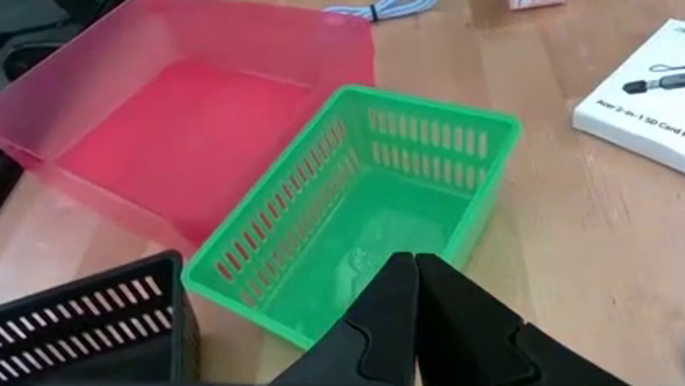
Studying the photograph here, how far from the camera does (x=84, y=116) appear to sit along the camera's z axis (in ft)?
1.494

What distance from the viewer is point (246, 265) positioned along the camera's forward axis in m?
0.279

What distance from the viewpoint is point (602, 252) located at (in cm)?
26.9

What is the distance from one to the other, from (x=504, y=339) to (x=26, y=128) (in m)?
0.447

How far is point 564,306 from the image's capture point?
0.836ft

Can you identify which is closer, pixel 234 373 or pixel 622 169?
pixel 234 373

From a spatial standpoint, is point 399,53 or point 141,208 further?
point 399,53

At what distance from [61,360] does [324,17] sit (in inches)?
10.50

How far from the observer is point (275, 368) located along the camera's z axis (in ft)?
0.892

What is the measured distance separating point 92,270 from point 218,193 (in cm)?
9.4

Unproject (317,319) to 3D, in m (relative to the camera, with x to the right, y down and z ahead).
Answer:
(-0.013, 0.067, 0.281)

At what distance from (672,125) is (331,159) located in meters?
0.196

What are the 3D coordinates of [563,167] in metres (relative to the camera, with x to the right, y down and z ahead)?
(0.131, -0.015, 0.312)

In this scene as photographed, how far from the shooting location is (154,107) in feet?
1.519

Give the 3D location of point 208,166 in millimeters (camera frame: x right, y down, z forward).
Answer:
(-99, -20, 392)

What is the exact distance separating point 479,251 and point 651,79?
0.158 m

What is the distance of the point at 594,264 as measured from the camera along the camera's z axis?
0.873ft

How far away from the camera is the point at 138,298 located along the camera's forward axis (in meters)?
0.276

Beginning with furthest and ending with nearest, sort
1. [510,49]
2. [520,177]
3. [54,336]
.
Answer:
[510,49], [520,177], [54,336]

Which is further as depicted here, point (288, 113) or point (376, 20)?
point (376, 20)

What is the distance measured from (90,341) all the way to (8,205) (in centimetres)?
19.3

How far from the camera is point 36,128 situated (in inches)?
16.76

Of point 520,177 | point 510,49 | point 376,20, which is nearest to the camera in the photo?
point 520,177
